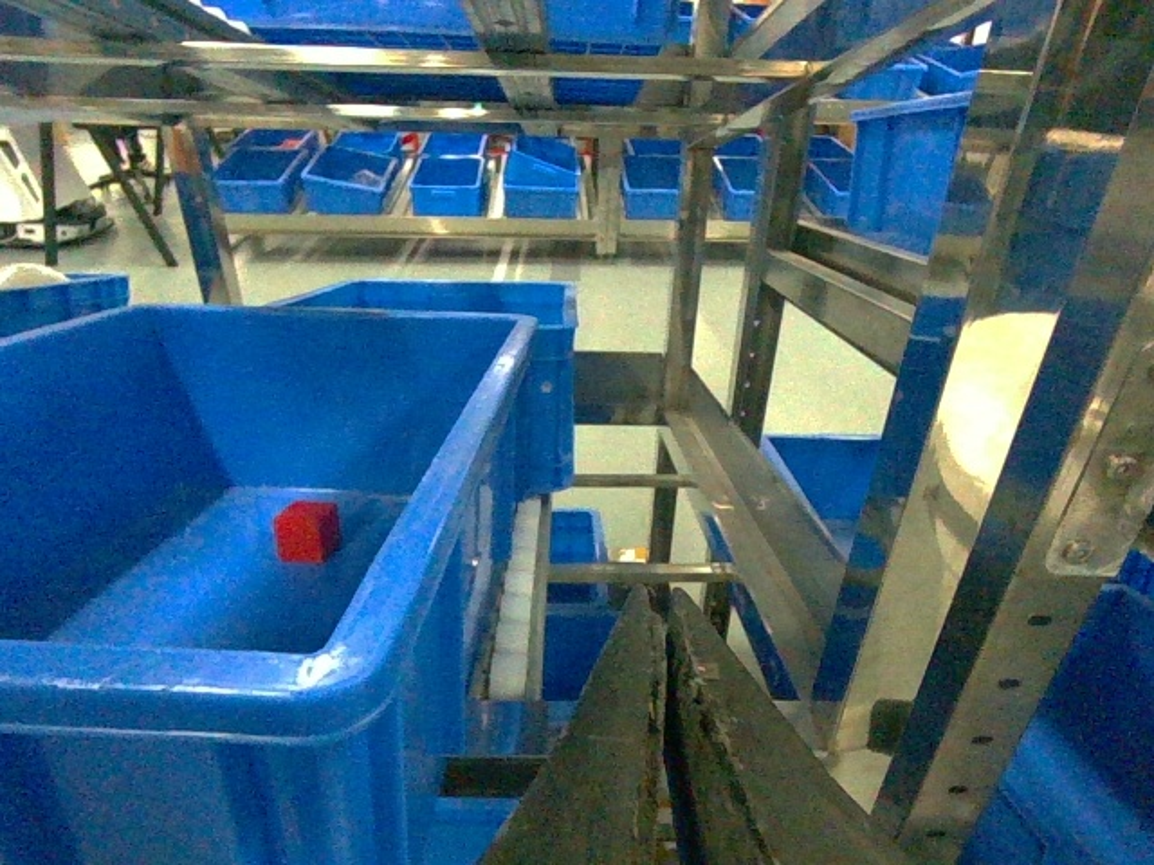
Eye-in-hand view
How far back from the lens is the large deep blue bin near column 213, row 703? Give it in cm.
About 17.0 centimetres from the camera.
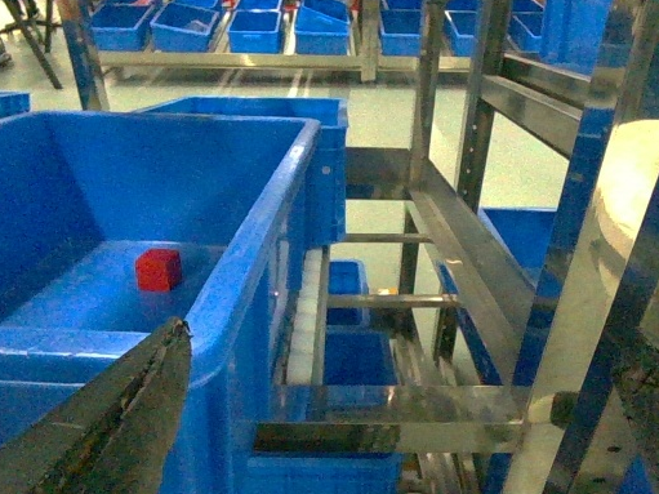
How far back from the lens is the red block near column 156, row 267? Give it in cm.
About 54.7 centimetres from the camera.
